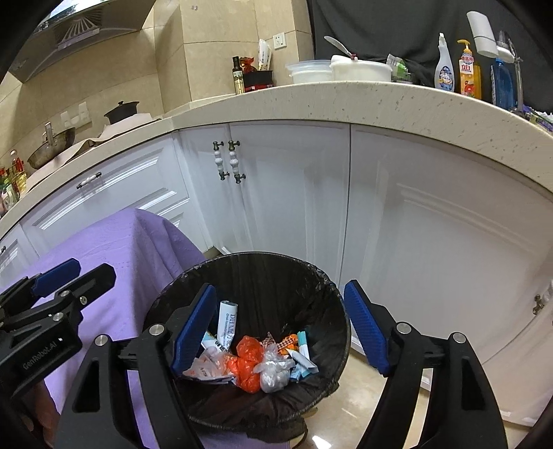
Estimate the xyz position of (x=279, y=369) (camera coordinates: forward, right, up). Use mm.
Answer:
(270, 0, -204)

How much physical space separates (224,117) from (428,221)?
0.474 meters

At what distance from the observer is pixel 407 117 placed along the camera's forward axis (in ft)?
0.608

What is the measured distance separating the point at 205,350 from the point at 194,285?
0.373 feet

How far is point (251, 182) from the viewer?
547mm

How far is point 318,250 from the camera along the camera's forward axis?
0.482 metres

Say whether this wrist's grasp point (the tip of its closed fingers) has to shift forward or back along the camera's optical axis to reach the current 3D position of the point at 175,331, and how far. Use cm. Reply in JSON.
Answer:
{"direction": "back", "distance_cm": 5.6}

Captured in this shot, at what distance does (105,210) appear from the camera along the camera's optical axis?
2.054 feet

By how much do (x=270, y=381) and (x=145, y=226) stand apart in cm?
38.2

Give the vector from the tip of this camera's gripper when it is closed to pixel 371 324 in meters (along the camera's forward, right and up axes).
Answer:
(-0.050, 0.039, -0.003)

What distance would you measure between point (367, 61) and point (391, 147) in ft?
1.030

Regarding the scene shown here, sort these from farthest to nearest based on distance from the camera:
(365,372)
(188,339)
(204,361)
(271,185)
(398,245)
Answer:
(365,372) > (271,185) > (398,245) > (204,361) > (188,339)

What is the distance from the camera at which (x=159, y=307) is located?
10.36 inches

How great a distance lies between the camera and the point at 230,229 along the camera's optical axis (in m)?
0.804

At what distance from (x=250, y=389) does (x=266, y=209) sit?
425mm

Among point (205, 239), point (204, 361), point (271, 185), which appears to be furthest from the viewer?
point (205, 239)

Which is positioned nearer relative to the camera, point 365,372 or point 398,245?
point 398,245

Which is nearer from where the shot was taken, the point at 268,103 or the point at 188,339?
the point at 188,339

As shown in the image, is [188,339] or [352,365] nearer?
[188,339]

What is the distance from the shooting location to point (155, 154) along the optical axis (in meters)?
0.709

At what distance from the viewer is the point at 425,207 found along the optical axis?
24.7 centimetres

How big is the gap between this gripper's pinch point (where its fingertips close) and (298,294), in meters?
0.216

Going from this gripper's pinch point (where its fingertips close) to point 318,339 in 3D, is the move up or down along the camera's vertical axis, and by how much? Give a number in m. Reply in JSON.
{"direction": "down", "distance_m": 0.130}

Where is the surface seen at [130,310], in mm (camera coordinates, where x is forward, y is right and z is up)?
(177, -162, -84)

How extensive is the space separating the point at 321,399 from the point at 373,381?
0.599 metres

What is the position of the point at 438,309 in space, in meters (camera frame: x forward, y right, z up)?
(0.285, 0.286, -0.138)

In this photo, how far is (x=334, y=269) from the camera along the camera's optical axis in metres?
0.471
